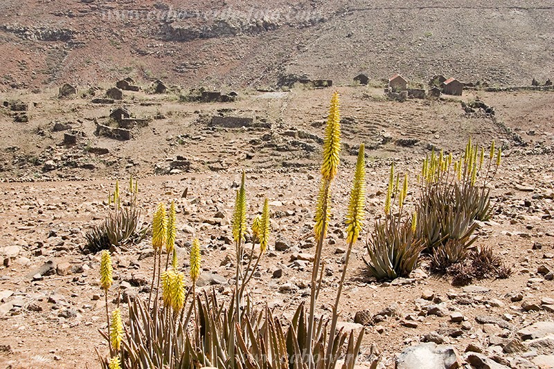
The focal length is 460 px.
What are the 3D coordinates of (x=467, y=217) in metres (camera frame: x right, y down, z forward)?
(2.66, 0.46, 6.48)

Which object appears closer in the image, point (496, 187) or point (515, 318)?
point (515, 318)

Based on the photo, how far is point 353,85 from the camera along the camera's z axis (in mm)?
29266

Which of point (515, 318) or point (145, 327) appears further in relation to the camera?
point (515, 318)

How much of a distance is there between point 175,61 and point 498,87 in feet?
101

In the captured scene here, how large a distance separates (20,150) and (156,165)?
607cm

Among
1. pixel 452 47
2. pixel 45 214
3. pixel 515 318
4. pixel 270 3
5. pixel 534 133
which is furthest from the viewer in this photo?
pixel 270 3

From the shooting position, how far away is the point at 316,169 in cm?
1519

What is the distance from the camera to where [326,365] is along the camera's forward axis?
248cm

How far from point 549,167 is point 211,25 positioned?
45.0 m

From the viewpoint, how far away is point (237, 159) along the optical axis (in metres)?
16.8

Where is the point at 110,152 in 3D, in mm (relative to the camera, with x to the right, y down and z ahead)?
(-6374, -1219, 17781)

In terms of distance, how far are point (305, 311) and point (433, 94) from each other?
24.0m

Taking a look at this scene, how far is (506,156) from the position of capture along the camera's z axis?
15977 millimetres

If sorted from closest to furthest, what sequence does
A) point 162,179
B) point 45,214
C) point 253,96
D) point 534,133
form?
point 45,214 < point 162,179 < point 534,133 < point 253,96

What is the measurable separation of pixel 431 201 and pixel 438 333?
142 inches

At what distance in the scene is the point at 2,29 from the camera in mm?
46125

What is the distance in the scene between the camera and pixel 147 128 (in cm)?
2017

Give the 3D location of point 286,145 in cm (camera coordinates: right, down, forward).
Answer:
(35, -150, 1762)

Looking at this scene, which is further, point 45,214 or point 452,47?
point 452,47

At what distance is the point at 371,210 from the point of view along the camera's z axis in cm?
944

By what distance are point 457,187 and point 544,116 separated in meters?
17.0

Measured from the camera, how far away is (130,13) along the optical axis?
5456cm
